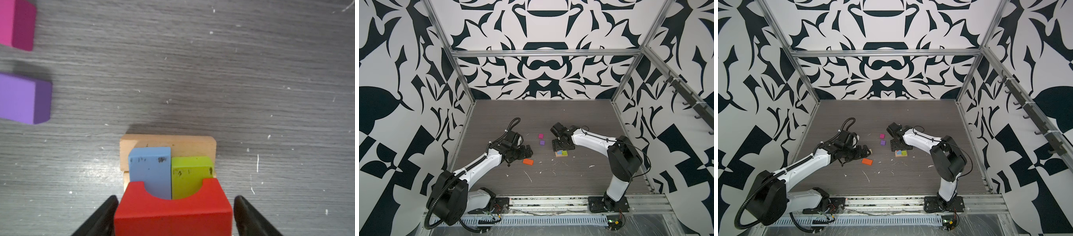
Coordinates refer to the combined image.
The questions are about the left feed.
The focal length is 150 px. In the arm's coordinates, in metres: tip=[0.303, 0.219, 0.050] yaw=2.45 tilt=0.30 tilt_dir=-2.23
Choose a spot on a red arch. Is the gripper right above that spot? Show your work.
Red arch: at (173, 218)
Spot straight below the gripper: (175, 202)
Offset right in the image ~ -0.001 m
Offset up in the image ~ 0.009 m (as if seen from straight overhead; perspective puts the point's pixel below the landing spot)
Image right, in the arm's axes = (cos(yaw), sin(yaw)) = (cos(2.45), sin(2.45)) = (-0.770, 0.638)
Image up, in the arm's axes = (-sin(yaw), cos(yaw)) = (-0.638, -0.770)
Move = offset right * image right + offset up * image up = -0.001 * (-0.770, 0.638) + 0.009 * (-0.638, -0.770) = (-0.005, -0.008) m
Goal = tip + move = (0.303, 0.219) + (-0.005, -0.008) = (0.298, 0.211) m
Length of the move = sqrt((-0.005)**2 + (-0.008)**2) = 0.009 m
Lined up (within 0.02 m)? 0.009 < 0.02, so yes
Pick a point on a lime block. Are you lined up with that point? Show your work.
Lime block: at (189, 172)
Spot straight below the gripper: (175, 202)
Offset right in the image ~ 0.009 m
Offset up in the image ~ 0.014 m
Image right, in the arm's axes = (cos(yaw), sin(yaw)) = (cos(2.45), sin(2.45)) = (-0.770, 0.638)
Image up, in the arm's axes = (-sin(yaw), cos(yaw)) = (-0.638, -0.770)
Move = offset right * image right + offset up * image up = 0.009 * (-0.770, 0.638) + 0.014 * (-0.638, -0.770) = (-0.016, -0.005) m
Goal = tip + move = (0.303, 0.219) + (-0.016, -0.005) = (0.287, 0.214) m
Length of the move = sqrt((-0.016)**2 + (-0.005)**2) = 0.017 m
Lined up (within 0.02 m)? 0.017 < 0.02, so yes
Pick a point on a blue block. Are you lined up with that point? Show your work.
Blue block: at (150, 170)
Spot straight below the gripper: (175, 202)
Offset right in the image ~ -0.018 m
Offset up in the image ~ 0.017 m
Image right, in the arm's axes = (cos(yaw), sin(yaw)) = (cos(2.45), sin(2.45)) = (-0.770, 0.638)
Image up, in the arm's axes = (-sin(yaw), cos(yaw)) = (-0.638, -0.770)
Move = offset right * image right + offset up * image up = -0.018 * (-0.770, 0.638) + 0.017 * (-0.638, -0.770) = (0.003, -0.025) m
Goal = tip + move = (0.303, 0.219) + (0.003, -0.025) = (0.306, 0.194) m
Length of the move = sqrt(0.003**2 + (-0.025)**2) = 0.025 m
Lined up (within 0.02 m)? 0.025 >= 0.02, so no
